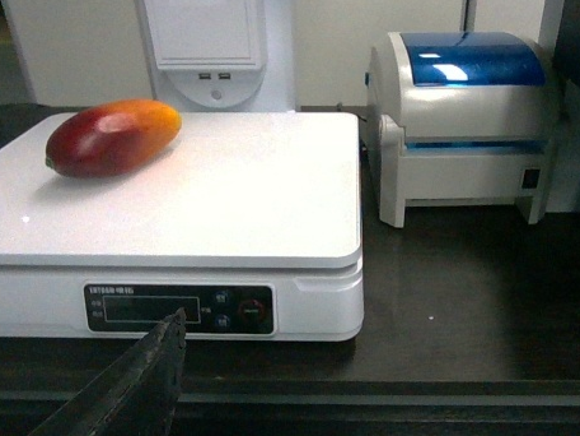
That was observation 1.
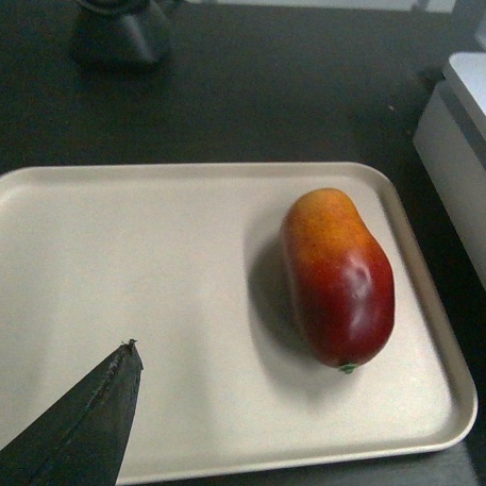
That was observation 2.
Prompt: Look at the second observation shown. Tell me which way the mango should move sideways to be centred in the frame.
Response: left

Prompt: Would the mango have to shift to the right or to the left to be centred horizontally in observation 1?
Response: right

